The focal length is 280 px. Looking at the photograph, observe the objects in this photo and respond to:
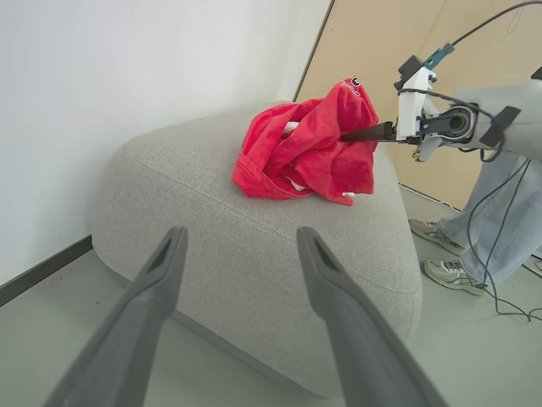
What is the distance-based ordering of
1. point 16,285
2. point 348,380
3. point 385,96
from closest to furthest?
point 348,380, point 16,285, point 385,96

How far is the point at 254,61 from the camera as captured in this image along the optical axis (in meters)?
0.919

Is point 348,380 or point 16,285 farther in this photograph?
point 16,285

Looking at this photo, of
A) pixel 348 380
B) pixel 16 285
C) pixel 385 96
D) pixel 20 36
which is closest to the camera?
pixel 348 380

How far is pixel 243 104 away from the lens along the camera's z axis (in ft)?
3.293

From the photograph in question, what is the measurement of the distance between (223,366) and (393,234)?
0.383 meters

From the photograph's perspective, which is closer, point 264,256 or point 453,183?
point 264,256

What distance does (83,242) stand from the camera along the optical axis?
0.574 m

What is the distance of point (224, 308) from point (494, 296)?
1145mm

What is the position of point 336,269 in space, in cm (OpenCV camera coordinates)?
(2.0, 2.0, 8.7)

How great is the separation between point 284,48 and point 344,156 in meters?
0.897

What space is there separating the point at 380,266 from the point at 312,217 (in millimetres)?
108

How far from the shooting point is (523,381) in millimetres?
761

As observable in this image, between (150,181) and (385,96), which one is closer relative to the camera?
(150,181)

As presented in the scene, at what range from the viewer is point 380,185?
59.1 centimetres

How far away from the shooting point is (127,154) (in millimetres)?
411

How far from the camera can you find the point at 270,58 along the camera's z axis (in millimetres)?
1023

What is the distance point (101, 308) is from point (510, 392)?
996 millimetres

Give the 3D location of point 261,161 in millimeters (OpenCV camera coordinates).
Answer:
(-13, -59, 391)

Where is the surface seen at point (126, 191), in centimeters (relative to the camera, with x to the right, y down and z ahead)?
(-21.7, -1.7, 39.8)

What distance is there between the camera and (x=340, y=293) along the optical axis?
7.8 centimetres

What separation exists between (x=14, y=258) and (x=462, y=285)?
126.1 centimetres

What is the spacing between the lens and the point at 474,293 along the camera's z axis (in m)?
1.022
